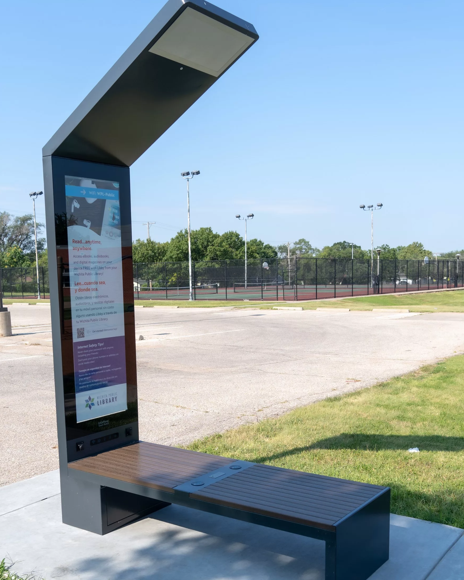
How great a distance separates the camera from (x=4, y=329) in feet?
54.3

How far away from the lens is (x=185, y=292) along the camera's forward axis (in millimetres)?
49206

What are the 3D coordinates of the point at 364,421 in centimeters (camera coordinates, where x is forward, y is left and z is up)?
(622, -144, -143)

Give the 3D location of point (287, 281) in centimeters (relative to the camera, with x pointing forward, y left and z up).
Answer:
(4732, -461, 69)

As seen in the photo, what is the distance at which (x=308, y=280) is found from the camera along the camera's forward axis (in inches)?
1848

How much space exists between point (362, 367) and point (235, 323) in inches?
395

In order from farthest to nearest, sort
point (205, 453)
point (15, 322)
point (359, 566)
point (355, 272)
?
point (355, 272)
point (15, 322)
point (205, 453)
point (359, 566)

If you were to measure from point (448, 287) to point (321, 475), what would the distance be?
54003 millimetres

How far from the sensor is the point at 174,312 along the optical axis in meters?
26.9

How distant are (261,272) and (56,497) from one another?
40905mm

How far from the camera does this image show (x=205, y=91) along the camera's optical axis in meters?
3.72

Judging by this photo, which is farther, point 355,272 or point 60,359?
point 355,272

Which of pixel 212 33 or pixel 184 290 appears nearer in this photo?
pixel 212 33

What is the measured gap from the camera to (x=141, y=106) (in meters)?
3.59

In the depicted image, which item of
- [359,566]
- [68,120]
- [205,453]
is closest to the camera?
[359,566]

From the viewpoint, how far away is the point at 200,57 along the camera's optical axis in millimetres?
3438

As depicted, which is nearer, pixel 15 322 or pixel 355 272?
pixel 15 322

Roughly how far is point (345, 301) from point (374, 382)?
2412cm

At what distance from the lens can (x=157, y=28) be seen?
10.2ft

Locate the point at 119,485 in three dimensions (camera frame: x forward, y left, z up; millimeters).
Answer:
(3354, 664, -1159)

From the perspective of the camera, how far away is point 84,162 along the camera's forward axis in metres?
3.79

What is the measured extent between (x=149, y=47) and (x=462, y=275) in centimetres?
6136

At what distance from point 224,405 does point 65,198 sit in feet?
14.5
